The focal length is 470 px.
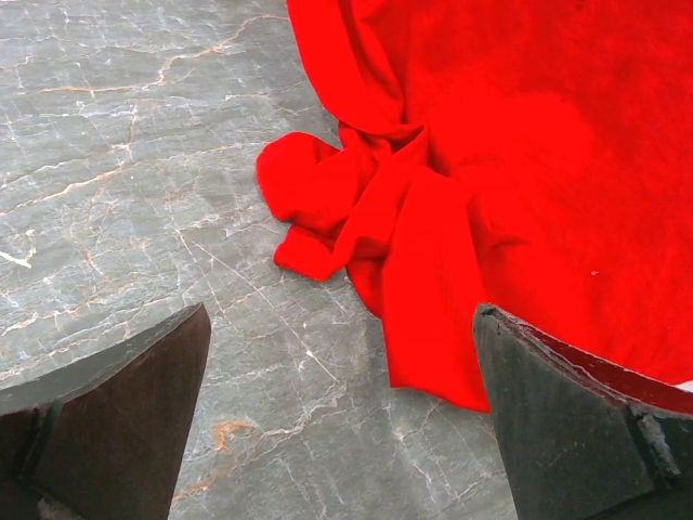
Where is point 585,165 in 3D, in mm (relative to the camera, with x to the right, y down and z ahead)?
(125, -49, 244)

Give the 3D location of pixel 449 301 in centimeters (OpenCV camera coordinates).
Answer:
(5.1, 2.0, 23.0)

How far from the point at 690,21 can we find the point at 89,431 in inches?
10.54

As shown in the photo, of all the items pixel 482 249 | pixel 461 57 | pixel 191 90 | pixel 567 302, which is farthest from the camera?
pixel 191 90

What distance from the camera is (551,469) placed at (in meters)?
0.10

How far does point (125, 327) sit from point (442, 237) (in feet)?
0.54

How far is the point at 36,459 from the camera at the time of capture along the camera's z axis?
66 mm

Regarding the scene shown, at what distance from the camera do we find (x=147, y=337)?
0.11 m

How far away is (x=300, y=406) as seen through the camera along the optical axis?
221 millimetres

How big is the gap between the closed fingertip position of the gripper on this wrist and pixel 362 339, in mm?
105

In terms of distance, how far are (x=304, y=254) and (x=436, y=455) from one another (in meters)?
0.12

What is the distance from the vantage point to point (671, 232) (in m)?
0.21

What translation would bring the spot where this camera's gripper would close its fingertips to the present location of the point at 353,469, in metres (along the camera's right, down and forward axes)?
(0.005, 0.077, 0.059)

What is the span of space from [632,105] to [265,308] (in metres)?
0.21

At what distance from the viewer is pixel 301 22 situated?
1.006 feet

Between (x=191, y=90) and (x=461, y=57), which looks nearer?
(x=461, y=57)

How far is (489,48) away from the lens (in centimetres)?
27.6

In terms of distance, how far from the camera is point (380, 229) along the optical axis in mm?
253

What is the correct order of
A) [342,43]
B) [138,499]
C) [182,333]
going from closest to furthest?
[138,499]
[182,333]
[342,43]

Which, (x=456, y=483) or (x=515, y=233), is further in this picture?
(x=515, y=233)

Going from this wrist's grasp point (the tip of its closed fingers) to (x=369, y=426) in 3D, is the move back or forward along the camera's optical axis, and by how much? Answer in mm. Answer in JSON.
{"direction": "forward", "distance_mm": 73}

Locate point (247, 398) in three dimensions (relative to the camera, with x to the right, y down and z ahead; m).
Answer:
(-0.046, 0.065, 0.218)

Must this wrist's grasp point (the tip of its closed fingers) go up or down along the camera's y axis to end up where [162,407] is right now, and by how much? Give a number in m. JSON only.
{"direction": "down", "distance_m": 0.018}

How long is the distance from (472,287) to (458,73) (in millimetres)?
145

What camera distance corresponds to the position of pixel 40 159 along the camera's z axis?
280 millimetres

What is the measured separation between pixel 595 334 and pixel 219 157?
0.24 meters

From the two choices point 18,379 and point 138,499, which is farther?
point 18,379
